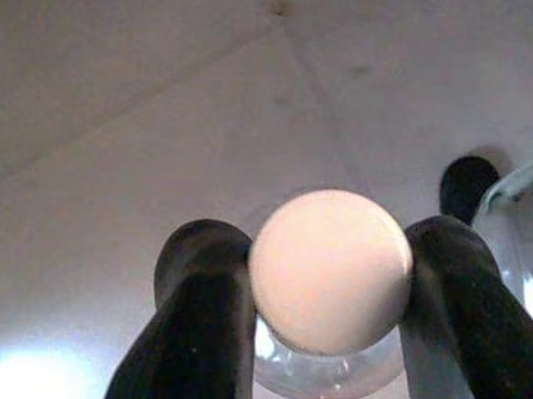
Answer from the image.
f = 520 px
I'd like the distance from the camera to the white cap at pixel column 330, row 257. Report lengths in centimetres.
It's about 8.6 cm away.
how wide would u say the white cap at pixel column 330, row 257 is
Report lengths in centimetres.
Maybe 2.7 cm.
